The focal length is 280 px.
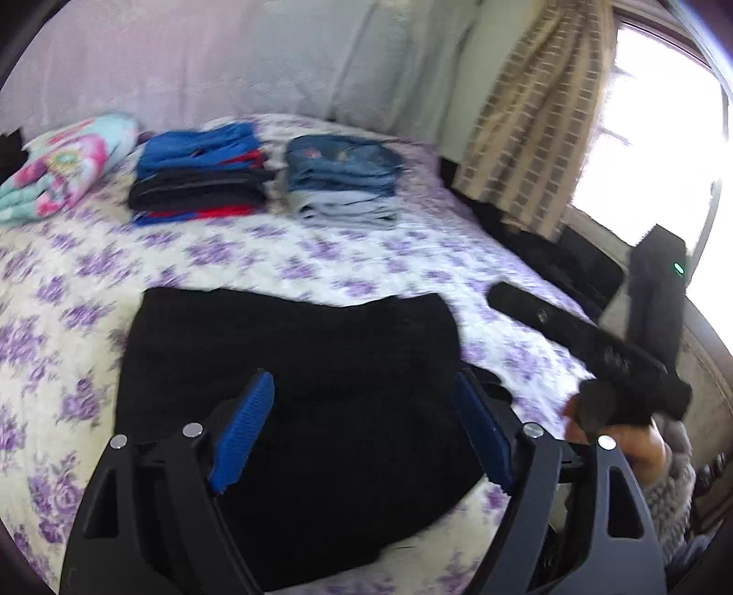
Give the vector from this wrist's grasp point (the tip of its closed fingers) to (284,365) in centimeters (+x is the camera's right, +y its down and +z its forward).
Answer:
(-5.4, 1.1, 5.6)

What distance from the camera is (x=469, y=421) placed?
89 mm

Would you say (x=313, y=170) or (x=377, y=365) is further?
(x=313, y=170)

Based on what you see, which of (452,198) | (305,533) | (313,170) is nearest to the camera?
(305,533)

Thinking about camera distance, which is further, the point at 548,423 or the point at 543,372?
the point at 543,372

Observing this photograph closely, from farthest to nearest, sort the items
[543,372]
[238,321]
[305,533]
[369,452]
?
[543,372]
[238,321]
[369,452]
[305,533]

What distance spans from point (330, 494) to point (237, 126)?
52.2cm

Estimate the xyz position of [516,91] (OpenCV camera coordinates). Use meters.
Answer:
(0.449, -0.610, 0.556)

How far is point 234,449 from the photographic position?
0.070m

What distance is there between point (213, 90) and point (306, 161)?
48.5 centimetres

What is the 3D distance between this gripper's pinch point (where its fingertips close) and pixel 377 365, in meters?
0.085

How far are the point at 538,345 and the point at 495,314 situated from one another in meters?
0.085

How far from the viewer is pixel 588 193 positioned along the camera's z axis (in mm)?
684

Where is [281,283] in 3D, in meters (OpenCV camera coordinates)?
(-0.093, -0.020, 0.313)

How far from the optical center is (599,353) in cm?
10.6

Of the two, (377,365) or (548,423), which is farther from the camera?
(548,423)

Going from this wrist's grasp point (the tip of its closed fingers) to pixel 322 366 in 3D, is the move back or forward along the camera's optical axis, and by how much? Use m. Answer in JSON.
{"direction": "forward", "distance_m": 0.066}

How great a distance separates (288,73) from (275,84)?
0.174 ft

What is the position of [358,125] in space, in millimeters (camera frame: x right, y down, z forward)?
(-17, -587, 812)

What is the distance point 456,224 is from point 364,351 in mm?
656

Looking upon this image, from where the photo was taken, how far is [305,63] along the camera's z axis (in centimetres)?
58.4

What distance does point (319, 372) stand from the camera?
0.192 metres

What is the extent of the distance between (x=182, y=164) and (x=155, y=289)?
24.8cm

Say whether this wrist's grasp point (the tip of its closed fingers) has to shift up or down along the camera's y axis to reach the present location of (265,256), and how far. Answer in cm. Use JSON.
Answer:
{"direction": "up", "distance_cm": 9.2}

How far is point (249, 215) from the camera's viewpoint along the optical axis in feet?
1.396

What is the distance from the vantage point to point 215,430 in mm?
71

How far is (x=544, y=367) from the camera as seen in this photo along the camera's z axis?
325 millimetres
